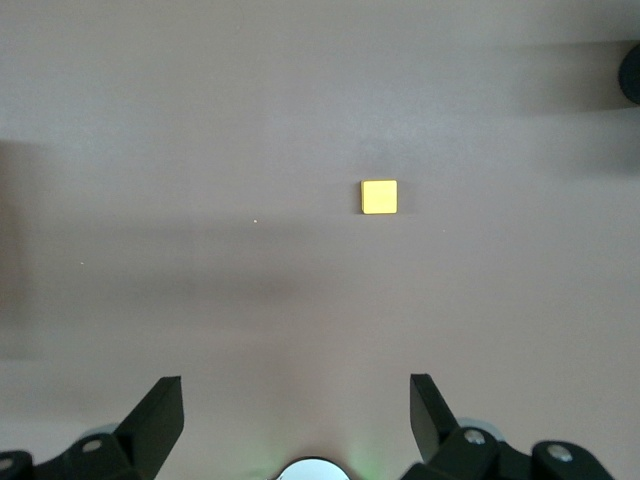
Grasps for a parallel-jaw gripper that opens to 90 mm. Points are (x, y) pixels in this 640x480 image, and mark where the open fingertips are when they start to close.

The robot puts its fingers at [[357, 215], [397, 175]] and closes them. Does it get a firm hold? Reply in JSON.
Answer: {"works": true}

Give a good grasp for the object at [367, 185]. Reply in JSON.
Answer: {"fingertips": [[355, 196], [400, 195]]}

